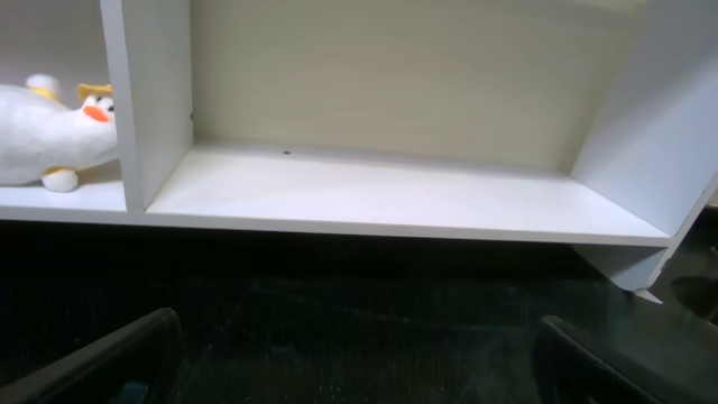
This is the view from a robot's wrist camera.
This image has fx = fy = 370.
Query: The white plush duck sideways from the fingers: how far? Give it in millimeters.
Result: 244 to the left
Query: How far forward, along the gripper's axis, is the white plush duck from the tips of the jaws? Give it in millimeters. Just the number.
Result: 205
